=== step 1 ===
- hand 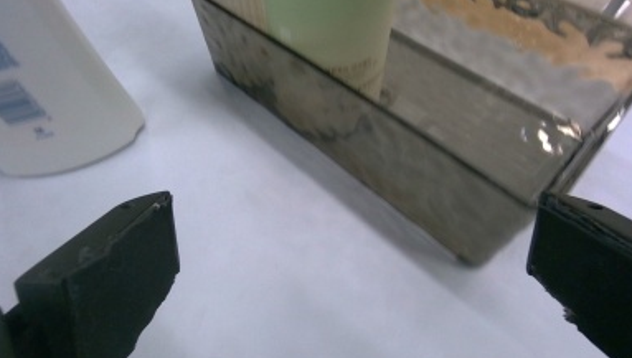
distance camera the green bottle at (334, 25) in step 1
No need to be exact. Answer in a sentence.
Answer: I'd say 18 cm.
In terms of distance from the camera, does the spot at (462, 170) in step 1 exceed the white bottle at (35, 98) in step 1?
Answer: no
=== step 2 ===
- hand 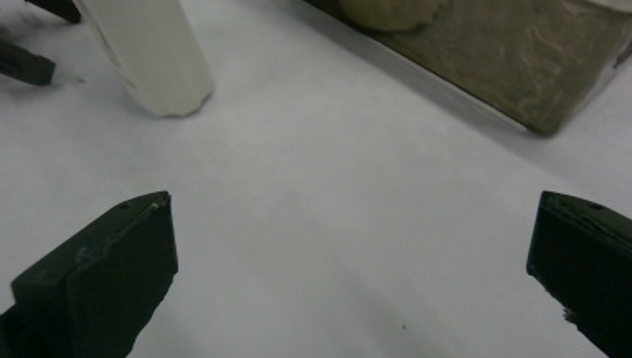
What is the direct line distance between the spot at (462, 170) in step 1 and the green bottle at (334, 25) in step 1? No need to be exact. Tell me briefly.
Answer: Just about 10 cm.
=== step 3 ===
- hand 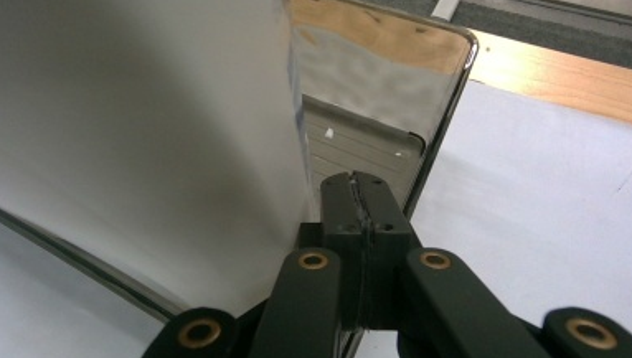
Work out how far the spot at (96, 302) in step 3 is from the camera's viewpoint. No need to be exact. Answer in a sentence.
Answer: It's roughly 17 cm from the lens.
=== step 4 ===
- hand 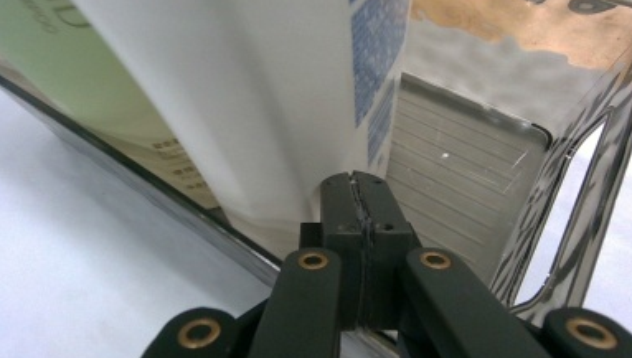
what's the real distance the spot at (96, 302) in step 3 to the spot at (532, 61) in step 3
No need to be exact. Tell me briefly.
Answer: About 33 cm apart.
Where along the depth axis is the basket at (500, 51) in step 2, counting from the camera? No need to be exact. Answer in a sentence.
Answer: It's 19 cm away.
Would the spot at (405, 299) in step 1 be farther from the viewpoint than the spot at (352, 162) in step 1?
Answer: no
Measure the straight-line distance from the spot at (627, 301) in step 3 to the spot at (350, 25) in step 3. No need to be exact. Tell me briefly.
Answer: Approximately 19 cm.
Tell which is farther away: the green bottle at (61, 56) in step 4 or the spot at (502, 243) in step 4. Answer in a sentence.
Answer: That's the spot at (502, 243) in step 4.
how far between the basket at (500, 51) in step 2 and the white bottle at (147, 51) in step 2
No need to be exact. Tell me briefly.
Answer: Approximately 19 cm.
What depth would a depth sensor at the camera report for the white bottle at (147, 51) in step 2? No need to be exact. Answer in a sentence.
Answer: The camera is 20 cm from the white bottle at (147, 51) in step 2.
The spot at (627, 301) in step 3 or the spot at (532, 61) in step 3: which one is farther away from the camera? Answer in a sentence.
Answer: The spot at (532, 61) in step 3 sits farther back.
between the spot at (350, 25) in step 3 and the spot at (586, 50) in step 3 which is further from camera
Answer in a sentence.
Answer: The spot at (586, 50) in step 3 is farther.
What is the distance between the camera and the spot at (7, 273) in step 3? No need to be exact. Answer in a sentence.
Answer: I'd say 18 cm.
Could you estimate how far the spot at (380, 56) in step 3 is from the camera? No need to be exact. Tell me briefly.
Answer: About 19 cm from the camera.
